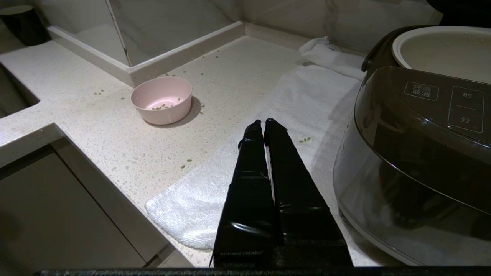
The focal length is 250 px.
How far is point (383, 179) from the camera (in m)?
0.207
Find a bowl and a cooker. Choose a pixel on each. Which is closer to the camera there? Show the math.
Bowl: at (161, 99), depth ≈ 53.6 cm
Cooker: at (417, 153), depth ≈ 17.4 cm
Depths: 17.4 < 53.6
Closer: cooker
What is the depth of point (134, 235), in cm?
85.7
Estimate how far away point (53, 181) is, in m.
0.564
